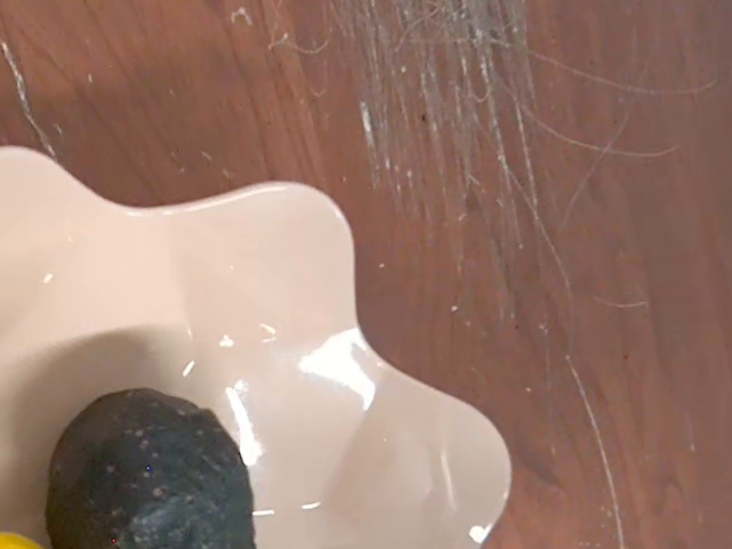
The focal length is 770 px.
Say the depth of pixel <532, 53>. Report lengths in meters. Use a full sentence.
Pixel <532, 53> has a depth from the camera of 0.442 meters.
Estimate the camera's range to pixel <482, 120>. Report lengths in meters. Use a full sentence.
In camera coordinates, pixel <482, 120> has a depth of 0.410 meters.
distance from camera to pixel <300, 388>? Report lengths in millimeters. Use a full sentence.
The depth of pixel <300, 388> is 276 millimeters.
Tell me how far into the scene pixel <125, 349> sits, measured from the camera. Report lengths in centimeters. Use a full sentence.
Looking through the camera, pixel <125, 349> is about 23.4 centimeters away.
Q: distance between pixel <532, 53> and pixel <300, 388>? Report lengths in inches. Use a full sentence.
A straight line from pixel <532, 53> to pixel <300, 388> would be 9.0 inches long.
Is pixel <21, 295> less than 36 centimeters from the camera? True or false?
true
